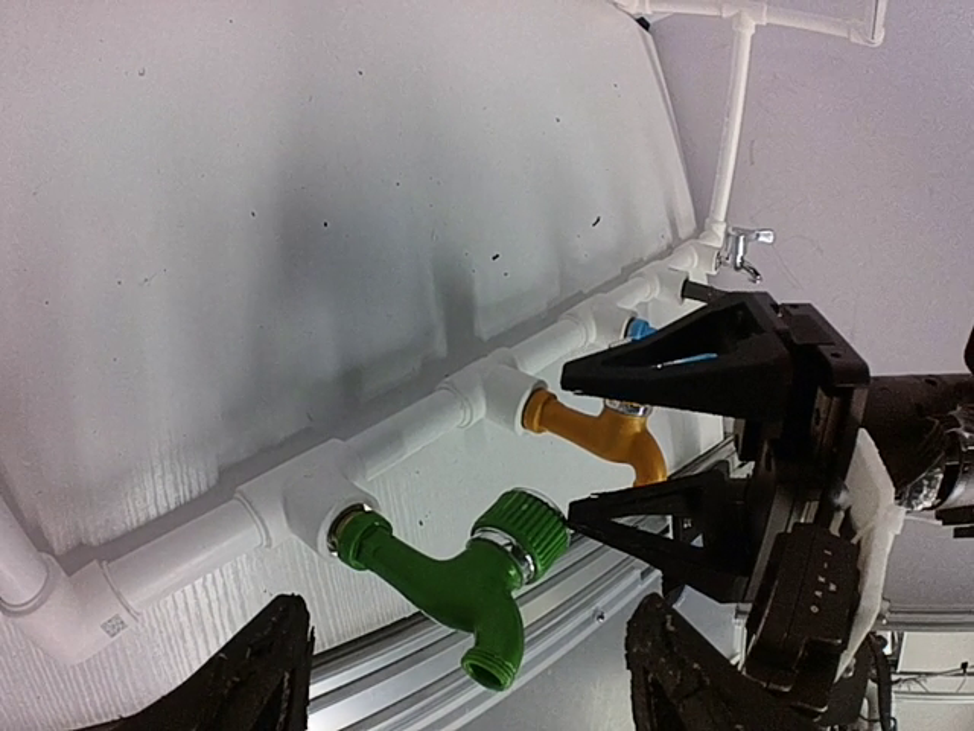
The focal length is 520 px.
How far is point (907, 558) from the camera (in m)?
0.56
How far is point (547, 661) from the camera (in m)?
0.37
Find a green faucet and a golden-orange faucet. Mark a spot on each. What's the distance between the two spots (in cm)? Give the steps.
Green faucet: at (464, 593), depth ≈ 18.0 cm
Golden-orange faucet: at (617, 434), depth ≈ 28.1 cm
Gap across the image ≈ 9.5 cm
Depth gap = 28.1 - 18.0 = 10.1 cm
Straight-line distance = sqrt(gap across the image^2 + depth gap^2) = sqrt(9.5^2 + 10.1^2) = 13.9 cm
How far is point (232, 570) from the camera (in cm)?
23.0
